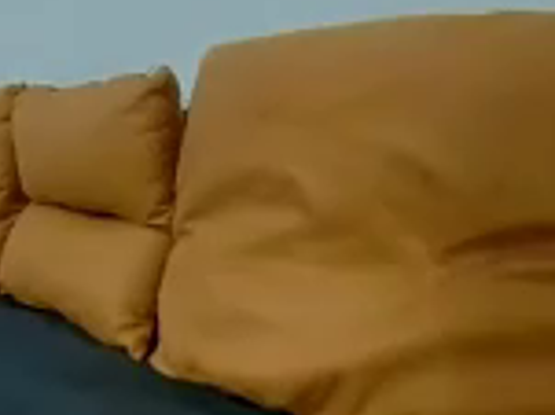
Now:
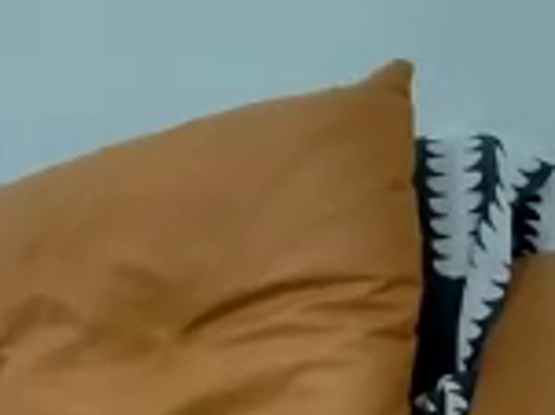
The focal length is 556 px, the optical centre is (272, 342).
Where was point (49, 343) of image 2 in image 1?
[260, 226]
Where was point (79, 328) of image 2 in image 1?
[306, 217]
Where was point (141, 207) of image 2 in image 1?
[438, 92]
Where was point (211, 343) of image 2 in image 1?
[485, 273]
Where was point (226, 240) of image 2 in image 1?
[544, 156]
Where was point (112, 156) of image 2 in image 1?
[405, 28]
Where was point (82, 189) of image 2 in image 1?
[358, 57]
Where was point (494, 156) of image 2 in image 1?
out of view
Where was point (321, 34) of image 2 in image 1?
out of view
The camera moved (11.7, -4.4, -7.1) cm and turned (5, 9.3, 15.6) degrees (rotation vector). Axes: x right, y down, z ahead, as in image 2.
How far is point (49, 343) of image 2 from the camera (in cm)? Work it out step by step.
In image 1: (260, 226)
Lens distortion: too large to triangulate
Depth ≈ 54.7 cm
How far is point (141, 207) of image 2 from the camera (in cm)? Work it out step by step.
In image 1: (438, 92)
Lens distortion: too large to triangulate
Depth ≈ 45.2 cm
